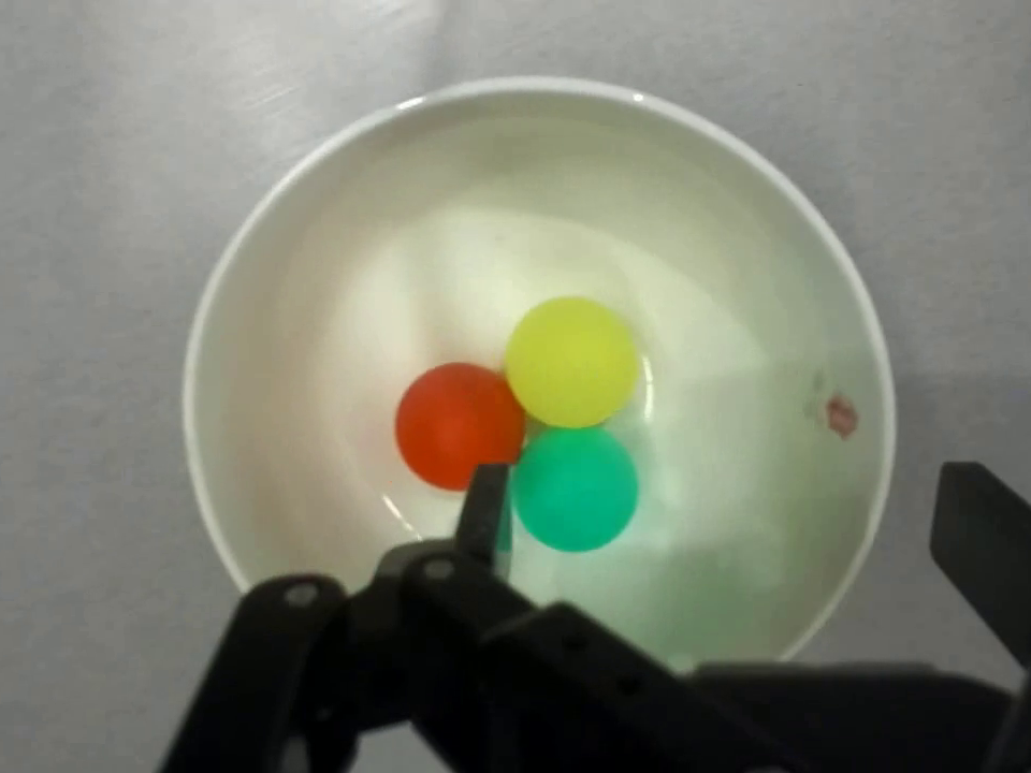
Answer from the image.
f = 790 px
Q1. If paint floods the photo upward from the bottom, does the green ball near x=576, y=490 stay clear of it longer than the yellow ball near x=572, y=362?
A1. no

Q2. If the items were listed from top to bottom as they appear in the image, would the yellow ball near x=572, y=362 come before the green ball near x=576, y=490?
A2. yes

